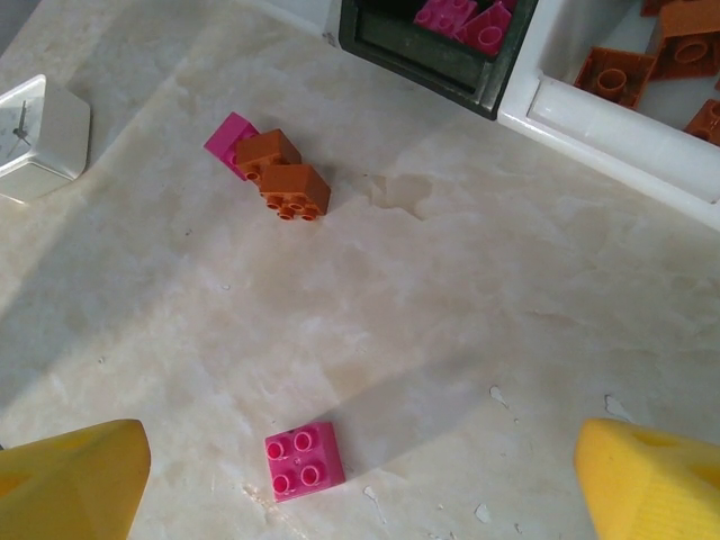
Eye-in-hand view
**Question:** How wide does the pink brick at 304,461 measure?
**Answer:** 3.6 centimeters

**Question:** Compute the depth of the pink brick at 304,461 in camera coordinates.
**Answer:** 21.9 centimeters

